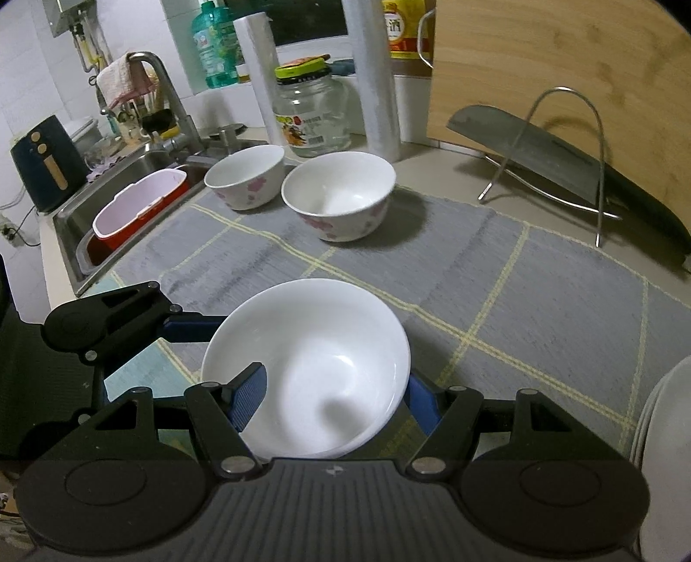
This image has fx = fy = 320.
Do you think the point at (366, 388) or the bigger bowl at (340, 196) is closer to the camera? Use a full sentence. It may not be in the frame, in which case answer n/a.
Of the point at (366, 388) and the bigger bowl at (340, 196), the camera is closer to the point at (366, 388).

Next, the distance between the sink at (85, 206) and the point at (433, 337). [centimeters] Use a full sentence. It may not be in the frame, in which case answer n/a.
The straight-line distance between the sink at (85, 206) and the point at (433, 337) is 102.0 cm.

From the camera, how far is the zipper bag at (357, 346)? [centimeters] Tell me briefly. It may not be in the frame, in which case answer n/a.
n/a

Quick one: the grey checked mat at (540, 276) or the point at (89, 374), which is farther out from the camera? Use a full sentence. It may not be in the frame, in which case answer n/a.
From the camera's viewpoint, the farther of the point at (89, 374) and the grey checked mat at (540, 276) is the grey checked mat at (540, 276).

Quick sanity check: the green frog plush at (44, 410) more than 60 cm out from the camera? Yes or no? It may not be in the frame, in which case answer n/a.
n/a

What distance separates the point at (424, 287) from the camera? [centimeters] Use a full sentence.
The camera is separated from the point at (424, 287) by 26.3 cm.

